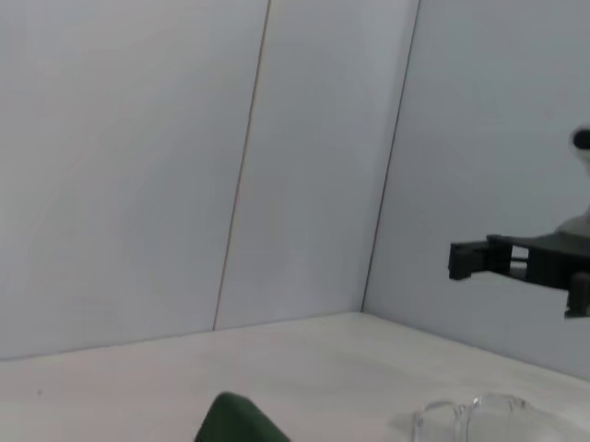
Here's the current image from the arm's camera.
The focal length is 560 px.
- Depth estimate for the spot at (228, 261), please. I need it in cm. A rough figure will do.
- Around 70 centimetres.
- Is it the spot at (346, 375) or the spot at (120, 82) that's farther from the camera?
- The spot at (346, 375).
- the depth at the spot at (267, 153)? I need it in cm. A rough figure will do.
- Around 72 centimetres.
- Could you estimate how far the spot at (169, 136) is from the camera? I need it in cm. A rough figure will do.
- Around 59 centimetres.
- Tell me the distance from the viewpoint to the spot at (116, 82). I need it in cm. A rough figure will do.
- Around 53 centimetres.
- distance from camera to the spot at (492, 209)? I need it in cm. A rough figure will do.
- Around 90 centimetres.
